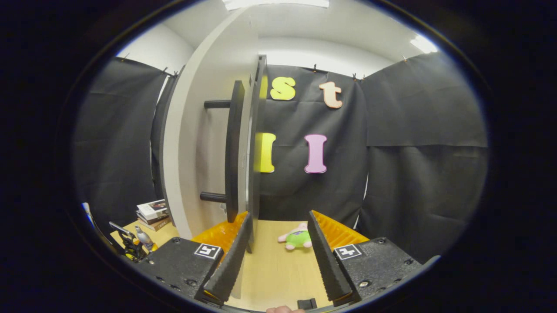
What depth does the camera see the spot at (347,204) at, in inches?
41.5
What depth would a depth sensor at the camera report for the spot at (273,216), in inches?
41.5
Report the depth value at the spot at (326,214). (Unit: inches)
41.9
